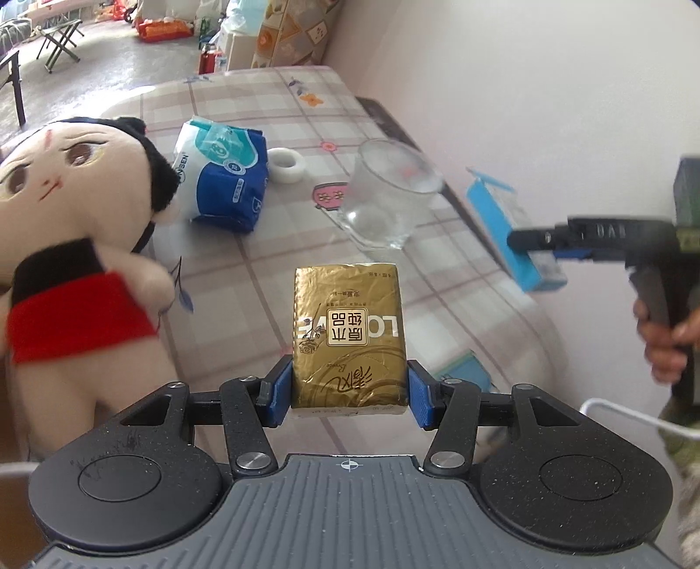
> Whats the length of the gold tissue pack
5.9 cm end to end.
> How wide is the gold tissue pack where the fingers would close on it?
I'd say 4.2 cm.
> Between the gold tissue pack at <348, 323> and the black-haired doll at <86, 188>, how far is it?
Roughly 14.8 cm.
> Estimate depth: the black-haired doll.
About 12.1 cm from the camera.
